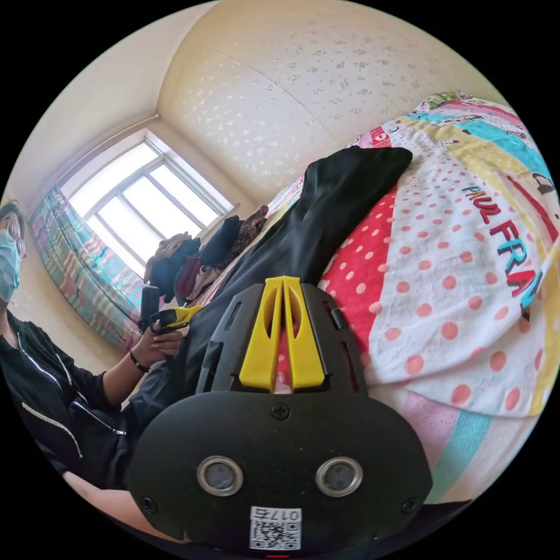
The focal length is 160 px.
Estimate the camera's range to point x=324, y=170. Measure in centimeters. ~36.1 cm
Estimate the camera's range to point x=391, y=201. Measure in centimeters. ~16.5 cm
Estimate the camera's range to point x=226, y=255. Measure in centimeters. ~82.9 cm
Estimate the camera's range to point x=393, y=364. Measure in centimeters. ~6.4 cm
